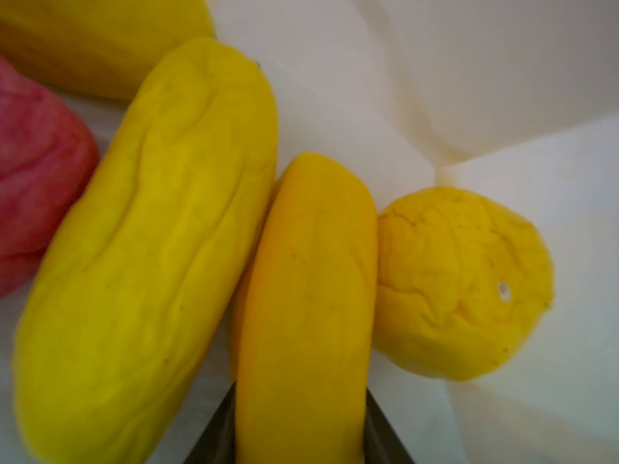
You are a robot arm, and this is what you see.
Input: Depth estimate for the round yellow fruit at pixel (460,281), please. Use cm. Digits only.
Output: 7.9
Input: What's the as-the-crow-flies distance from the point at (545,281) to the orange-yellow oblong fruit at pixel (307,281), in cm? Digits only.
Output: 7.7
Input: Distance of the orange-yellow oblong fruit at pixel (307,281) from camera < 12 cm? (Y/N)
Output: Y
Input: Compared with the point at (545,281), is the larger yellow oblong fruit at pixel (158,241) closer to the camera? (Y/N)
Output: Y
